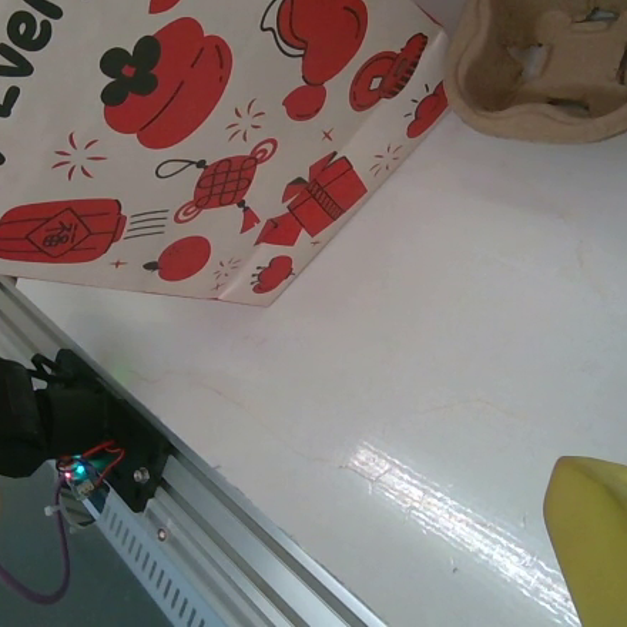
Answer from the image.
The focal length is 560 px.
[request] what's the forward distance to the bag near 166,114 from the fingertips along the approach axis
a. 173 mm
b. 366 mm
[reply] a
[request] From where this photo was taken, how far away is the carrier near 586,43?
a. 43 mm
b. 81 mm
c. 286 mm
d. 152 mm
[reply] c
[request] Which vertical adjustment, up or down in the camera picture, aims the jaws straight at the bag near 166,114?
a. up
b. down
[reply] a
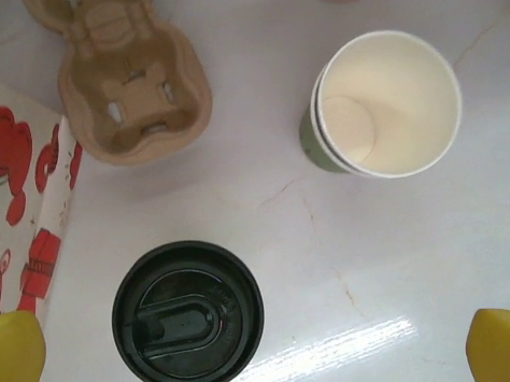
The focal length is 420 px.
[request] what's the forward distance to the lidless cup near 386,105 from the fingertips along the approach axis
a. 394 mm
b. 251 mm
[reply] b
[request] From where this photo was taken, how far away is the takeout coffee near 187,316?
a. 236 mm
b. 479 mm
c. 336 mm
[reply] a
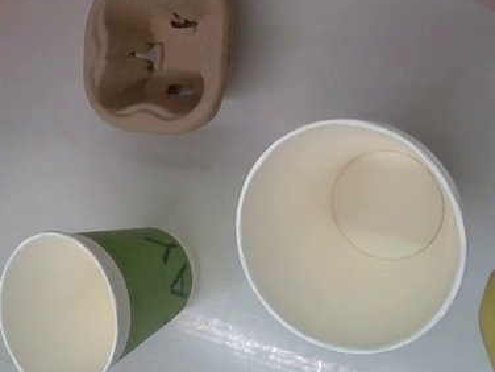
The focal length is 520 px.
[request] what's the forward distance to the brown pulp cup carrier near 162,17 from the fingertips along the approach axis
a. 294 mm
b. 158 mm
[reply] a
